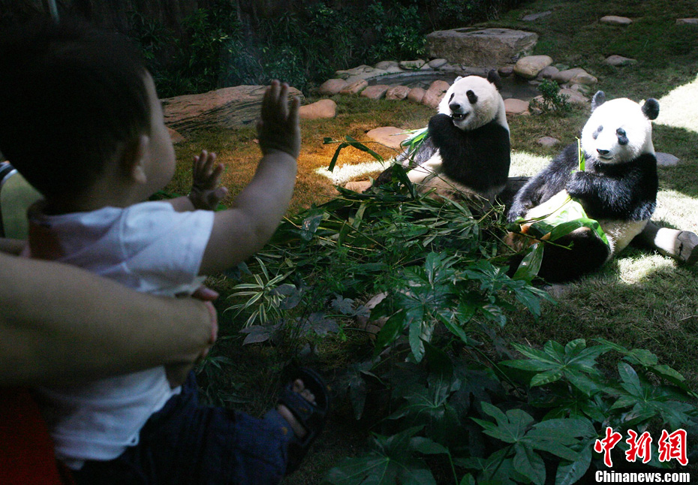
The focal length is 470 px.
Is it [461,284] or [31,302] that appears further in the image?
[461,284]

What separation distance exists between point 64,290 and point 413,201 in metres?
2.20

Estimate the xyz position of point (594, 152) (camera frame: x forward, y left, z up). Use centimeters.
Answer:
(276, -143, 53)

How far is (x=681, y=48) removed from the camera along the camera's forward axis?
573cm

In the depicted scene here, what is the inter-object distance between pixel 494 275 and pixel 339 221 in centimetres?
121

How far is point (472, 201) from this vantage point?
2.97m

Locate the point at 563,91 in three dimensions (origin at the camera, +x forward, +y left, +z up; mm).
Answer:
(5605, -2532, 1787)

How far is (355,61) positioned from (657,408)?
6.27m

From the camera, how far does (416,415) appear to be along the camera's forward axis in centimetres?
150

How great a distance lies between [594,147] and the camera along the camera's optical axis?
2.75m

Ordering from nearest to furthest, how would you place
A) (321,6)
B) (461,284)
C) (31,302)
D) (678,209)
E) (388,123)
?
(31,302)
(461,284)
(678,209)
(388,123)
(321,6)

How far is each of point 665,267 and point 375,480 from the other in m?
2.34

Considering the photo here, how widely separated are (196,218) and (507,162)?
2812 millimetres

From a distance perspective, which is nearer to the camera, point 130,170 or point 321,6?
point 130,170

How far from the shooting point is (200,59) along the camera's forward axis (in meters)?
3.97

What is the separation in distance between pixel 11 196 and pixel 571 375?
67.4 inches

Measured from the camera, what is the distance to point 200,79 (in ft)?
13.6

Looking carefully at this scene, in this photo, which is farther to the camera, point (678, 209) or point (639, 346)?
point (678, 209)

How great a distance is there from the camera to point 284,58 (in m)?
5.12

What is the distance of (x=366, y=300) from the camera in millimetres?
2373

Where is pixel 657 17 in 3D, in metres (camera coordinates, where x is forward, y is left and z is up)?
(6.08, -3.95, 2.88)

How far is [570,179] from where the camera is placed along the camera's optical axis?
9.39 feet

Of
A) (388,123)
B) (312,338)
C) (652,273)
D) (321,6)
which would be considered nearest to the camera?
(312,338)
